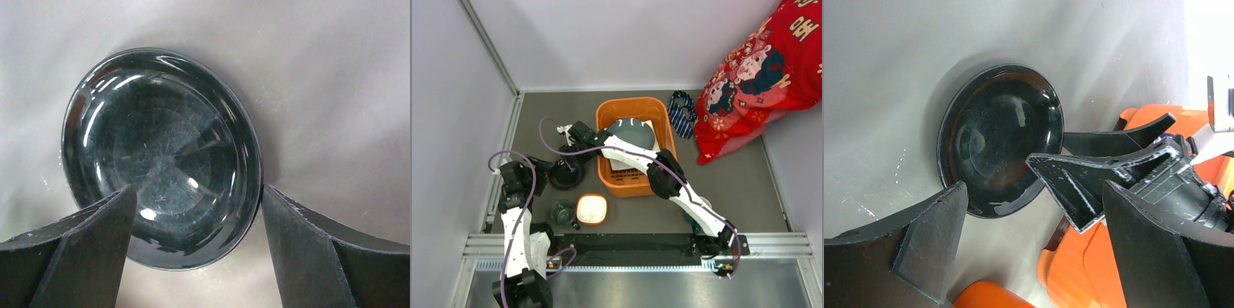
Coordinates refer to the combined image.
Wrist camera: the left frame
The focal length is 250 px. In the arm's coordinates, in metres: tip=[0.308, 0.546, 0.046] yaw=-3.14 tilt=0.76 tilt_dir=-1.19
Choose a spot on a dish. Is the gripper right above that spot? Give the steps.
Dish: at (159, 147)
Where the gripper would land: (207, 182)
Gap right in the image ≈ -0.034 m
Gap up in the image ≈ 0.021 m
Image right, in the arm's axes = (cos(yaw), sin(yaw)) = (cos(-3.14), sin(-3.14)) = (-1.000, -0.002)
Image up, in the arm's axes = (-sin(yaw), cos(yaw)) = (0.002, -1.000)
Move = gap right * image right + gap up * image up = -0.034 * (-1.000, -0.002) + 0.021 * (0.002, -1.000) = (0.034, -0.021) m
Target = tip + move = (0.308, 0.546) + (0.034, -0.021) = (0.342, 0.525) m
Distance to move = sqrt(0.034^2 + (-0.021)^2) = 0.040 m
Lined up (within 0.02 m)? 0.040 >= 0.02, so no
